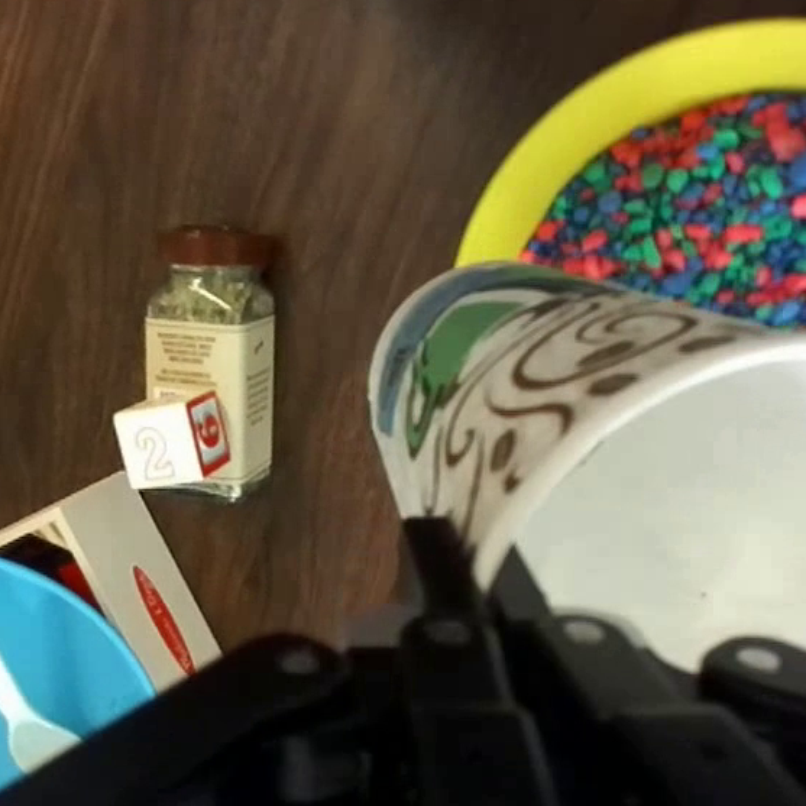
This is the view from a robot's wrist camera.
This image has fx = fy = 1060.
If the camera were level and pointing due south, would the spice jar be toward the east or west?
East.
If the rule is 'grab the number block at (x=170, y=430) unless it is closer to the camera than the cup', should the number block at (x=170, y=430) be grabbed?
Yes.
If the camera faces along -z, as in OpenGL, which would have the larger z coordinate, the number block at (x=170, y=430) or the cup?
The cup.
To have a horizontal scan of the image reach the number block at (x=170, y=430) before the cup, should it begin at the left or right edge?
Left.
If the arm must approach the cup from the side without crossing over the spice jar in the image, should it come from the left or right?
Right.
